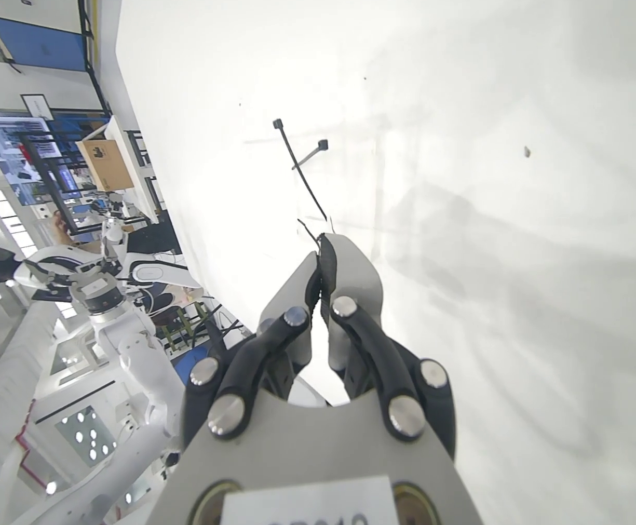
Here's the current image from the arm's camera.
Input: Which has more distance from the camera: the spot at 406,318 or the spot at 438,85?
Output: The spot at 406,318
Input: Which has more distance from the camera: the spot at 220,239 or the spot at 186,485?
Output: The spot at 220,239
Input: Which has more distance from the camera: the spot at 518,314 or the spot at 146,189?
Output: The spot at 146,189
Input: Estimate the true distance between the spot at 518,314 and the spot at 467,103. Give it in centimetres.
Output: 10.2 centimetres
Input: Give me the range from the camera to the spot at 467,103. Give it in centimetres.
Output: 9.4 centimetres
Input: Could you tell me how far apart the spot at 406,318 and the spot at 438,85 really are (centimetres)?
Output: 13.9 centimetres
